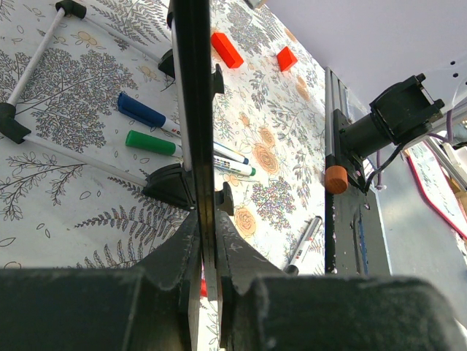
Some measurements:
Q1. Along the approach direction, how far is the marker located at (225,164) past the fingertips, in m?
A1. 0.120 m along the approach axis.

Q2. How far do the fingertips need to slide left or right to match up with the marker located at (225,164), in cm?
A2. Something like 1.4 cm to the right.

